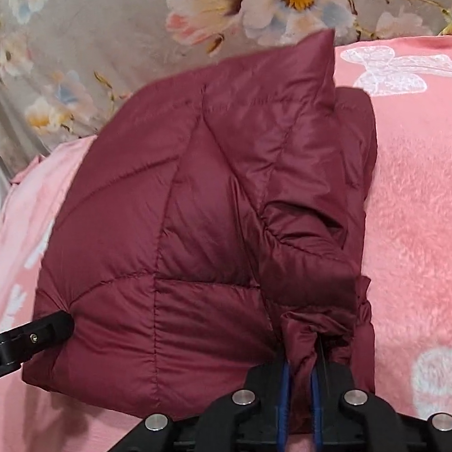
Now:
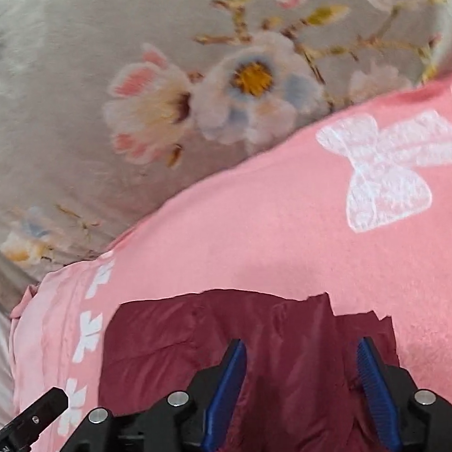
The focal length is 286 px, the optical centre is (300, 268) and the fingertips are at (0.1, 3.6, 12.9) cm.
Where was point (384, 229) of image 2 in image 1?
[381, 97]
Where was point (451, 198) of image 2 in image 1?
[443, 91]
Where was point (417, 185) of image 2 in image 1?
[416, 81]
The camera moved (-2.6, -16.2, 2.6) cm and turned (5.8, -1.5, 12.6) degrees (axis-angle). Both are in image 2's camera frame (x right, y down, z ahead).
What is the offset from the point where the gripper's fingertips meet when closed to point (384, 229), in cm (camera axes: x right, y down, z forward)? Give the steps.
Same point in image 1: (381, 97)
Lens distortion: too large to triangulate
Estimated depth: about 29.8 cm
Right of the camera: about 9.1 cm
Down from the camera: about -4.2 cm
From the fingertips = (right, down, depth) - fingertips = (9.1, -4.2, 29.8) - (0.1, 3.6, 12.9) = (9.0, -7.8, 16.9) cm
Between the fingers? no
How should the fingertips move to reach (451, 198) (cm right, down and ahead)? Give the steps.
Same point in image 1: (443, 91)
Lens distortion: too large to triangulate
Estimated depth: about 28.2 cm
Right of the camera: about 17.0 cm
Down from the camera: about -7.8 cm
From the fingertips = (right, down, depth) - fingertips = (17.0, -7.8, 28.2) - (0.1, 3.6, 12.9) = (16.9, -11.4, 15.3) cm
Between the fingers? no
